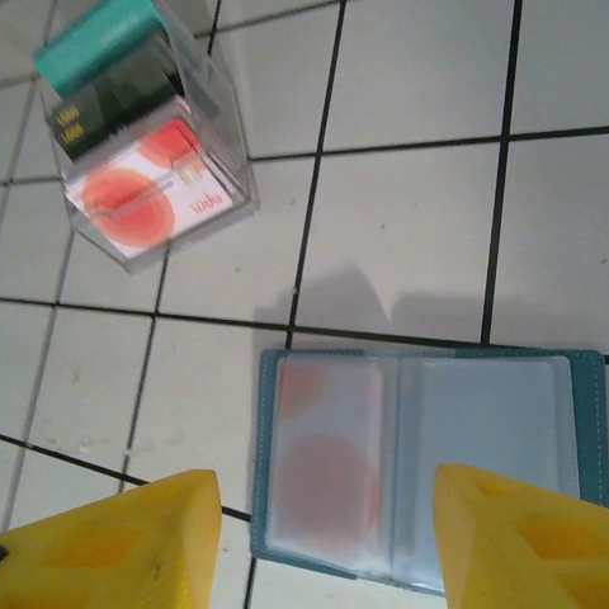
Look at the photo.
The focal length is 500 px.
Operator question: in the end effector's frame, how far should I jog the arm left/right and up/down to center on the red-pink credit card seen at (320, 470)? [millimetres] right 1; down 100
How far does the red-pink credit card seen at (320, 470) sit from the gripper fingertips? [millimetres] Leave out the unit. 149
